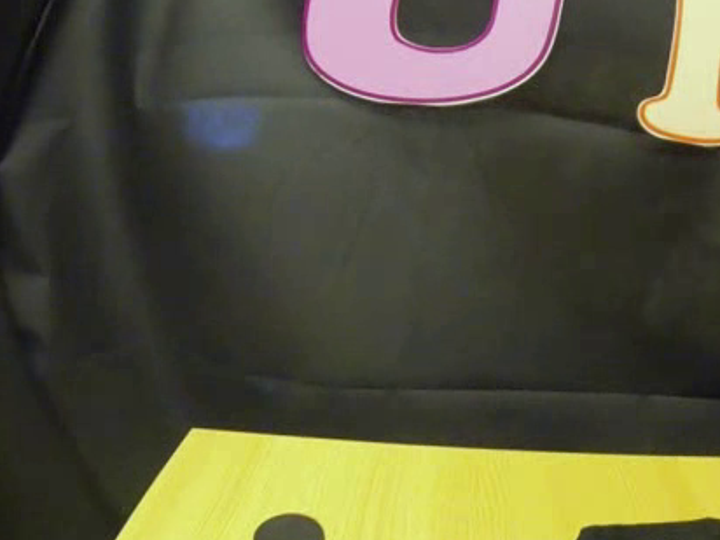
Euclidean the surface at (306,138)–the surface at (180,387) (cm) = 39
depth of the surface at (217,409) (cm) = 70
measured depth of the surface at (306,138) (cm) = 58
the surface at (521,325) distance from lens (cm) = 58
depth order the surface at (180,387) vs the surface at (308,14) - farther = surface at (180,387)
lens-to-surface at (325,292) distance (cm) = 62
real distance the surface at (446,402) to the surface at (217,409) (cm) = 31
3D distance between the surface at (521,325) and the surface at (325,292) (cm) = 22
